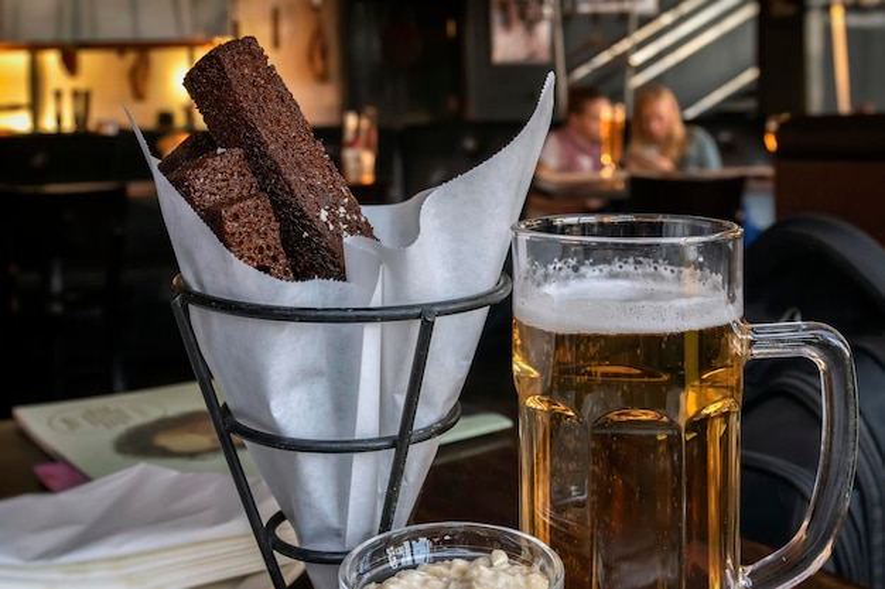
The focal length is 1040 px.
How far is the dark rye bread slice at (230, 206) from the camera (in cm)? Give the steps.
Edges: (191, 160), (292, 279)
True size ≈ 7.9 cm
Apparent size = √((292 - 191)² + (279 - 160)²) = 156 px
Depth = focal length · true size / apparent size = 1040 · 7.9 / 156 = 52.7 cm
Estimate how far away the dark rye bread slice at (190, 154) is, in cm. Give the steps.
Edges: (158, 166), (213, 138)
True size ≈ 3.5 cm
Apparent size = √((213 - 158)² + (166 - 138)²) = 62 px
Depth = focal length · true size / apparent size = 1040 · 3.5 / 62 = 58.7 cm
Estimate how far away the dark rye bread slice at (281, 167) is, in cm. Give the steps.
Edges: (208, 51), (344, 280)
True size ≈ 14.1 cm
Apparent size = √((344 - 208)² + (280 - 51)²) = 266 px
Depth = focal length · true size / apparent size = 1040 · 14.1 / 266 = 55.1 cm
